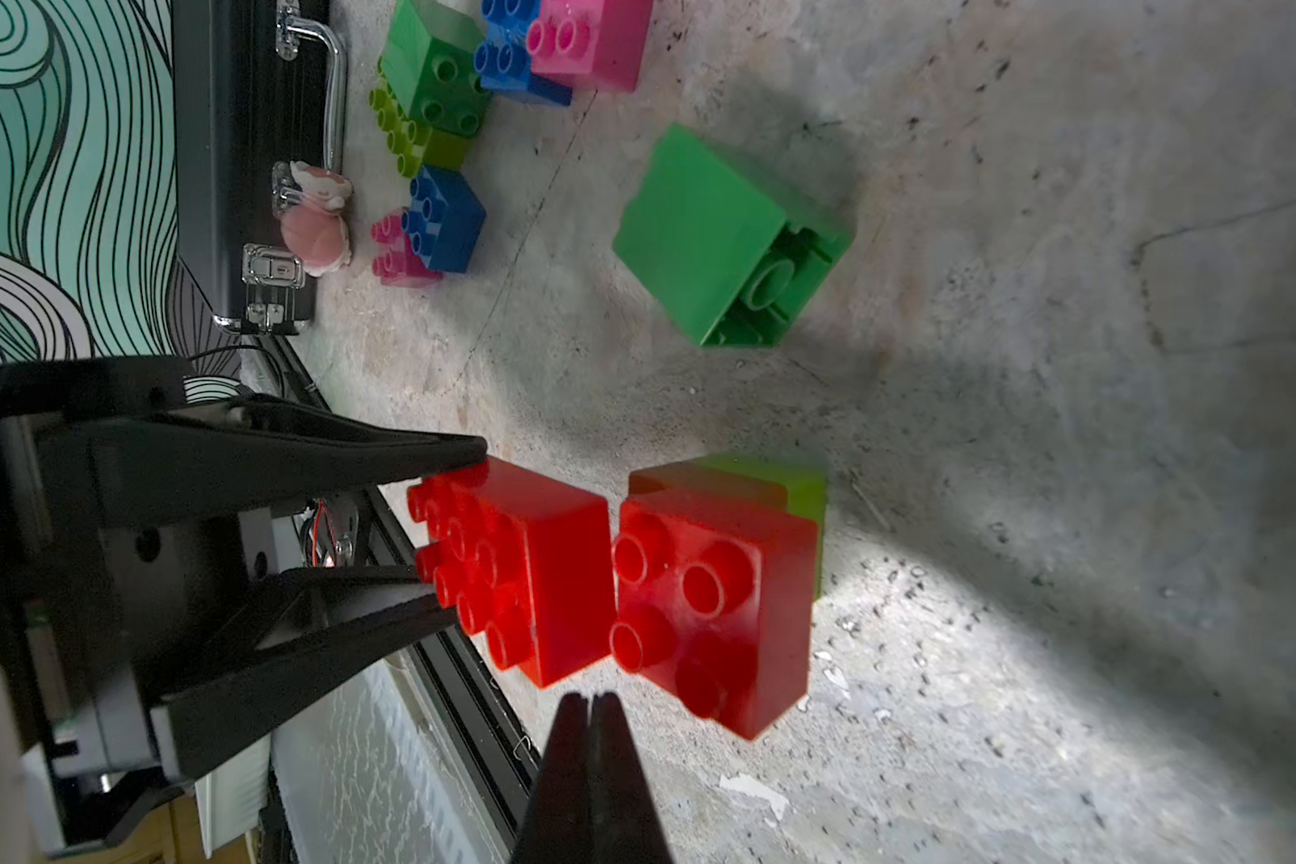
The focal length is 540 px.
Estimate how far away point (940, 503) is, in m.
0.117
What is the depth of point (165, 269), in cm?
58.6
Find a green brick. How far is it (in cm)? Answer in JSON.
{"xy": [727, 244], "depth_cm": 11.4}
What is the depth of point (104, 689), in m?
0.115
